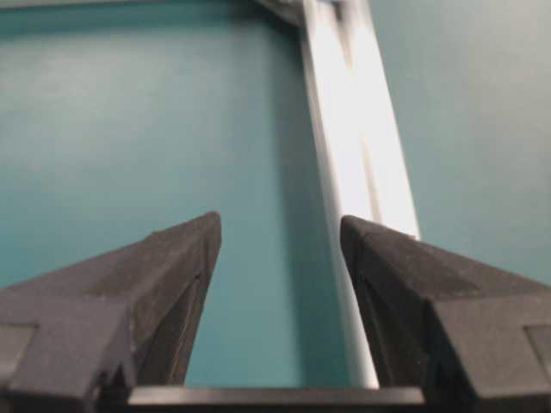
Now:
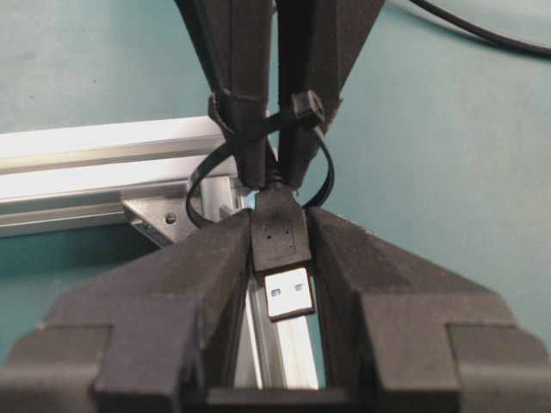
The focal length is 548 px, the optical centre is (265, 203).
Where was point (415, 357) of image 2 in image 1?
on the gripper
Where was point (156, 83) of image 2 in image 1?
out of view
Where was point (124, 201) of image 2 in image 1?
out of view
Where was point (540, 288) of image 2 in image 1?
[527, 49]
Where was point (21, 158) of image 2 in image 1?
out of view
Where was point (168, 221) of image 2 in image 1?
out of view
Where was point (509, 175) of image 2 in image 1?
out of view
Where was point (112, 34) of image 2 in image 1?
out of view
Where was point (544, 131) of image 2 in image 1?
out of view
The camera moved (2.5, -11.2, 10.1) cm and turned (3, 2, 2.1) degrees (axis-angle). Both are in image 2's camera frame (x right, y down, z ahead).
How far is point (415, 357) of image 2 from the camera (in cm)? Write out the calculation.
In image 1: it moves with the camera, so can't triangulate
Depth by eye ≈ 8.4 cm
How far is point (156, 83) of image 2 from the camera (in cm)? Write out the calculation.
In image 1: out of view, so can't triangulate
Depth by eye ≈ 26.0 cm
